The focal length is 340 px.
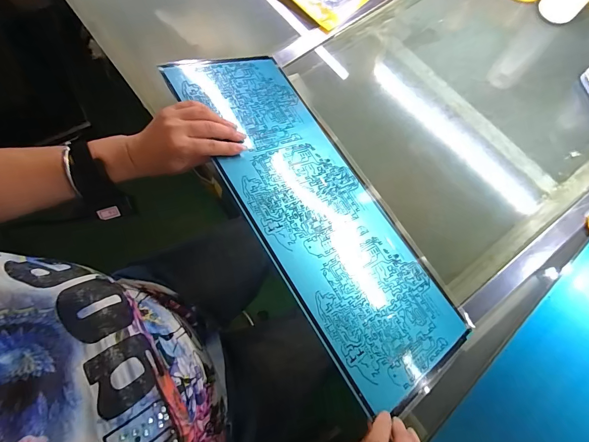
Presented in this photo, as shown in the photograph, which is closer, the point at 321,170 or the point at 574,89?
the point at 321,170

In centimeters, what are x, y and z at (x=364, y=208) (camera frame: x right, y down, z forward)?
(10.1, -1.8, 48.9)

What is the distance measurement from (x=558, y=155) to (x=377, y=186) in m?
0.297

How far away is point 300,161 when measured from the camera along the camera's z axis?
490 millimetres

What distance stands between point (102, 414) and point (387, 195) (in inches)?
17.59

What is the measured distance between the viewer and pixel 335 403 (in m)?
0.496

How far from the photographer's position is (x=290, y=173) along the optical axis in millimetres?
471

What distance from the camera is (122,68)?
59.5 centimetres

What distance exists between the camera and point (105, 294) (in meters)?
0.252

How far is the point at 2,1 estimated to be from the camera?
3.508 feet

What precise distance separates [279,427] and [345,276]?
0.821 ft

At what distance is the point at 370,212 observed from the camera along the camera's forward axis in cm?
49.2

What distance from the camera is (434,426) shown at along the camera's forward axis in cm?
42.5

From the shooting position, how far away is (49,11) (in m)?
1.108

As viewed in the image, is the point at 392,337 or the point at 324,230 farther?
the point at 324,230

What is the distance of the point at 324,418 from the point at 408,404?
0.169 meters

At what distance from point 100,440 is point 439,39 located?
2.344ft

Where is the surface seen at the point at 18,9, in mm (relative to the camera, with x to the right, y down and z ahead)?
(-897, -687, 1089)

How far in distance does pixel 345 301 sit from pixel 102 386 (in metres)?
0.260

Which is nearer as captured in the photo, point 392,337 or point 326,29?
point 392,337

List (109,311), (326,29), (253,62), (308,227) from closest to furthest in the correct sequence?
(109,311) < (308,227) < (253,62) < (326,29)

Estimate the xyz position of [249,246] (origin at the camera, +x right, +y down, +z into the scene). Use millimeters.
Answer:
(-86, 49, 640)

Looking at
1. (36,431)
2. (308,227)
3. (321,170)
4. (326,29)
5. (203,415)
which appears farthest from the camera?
(326,29)
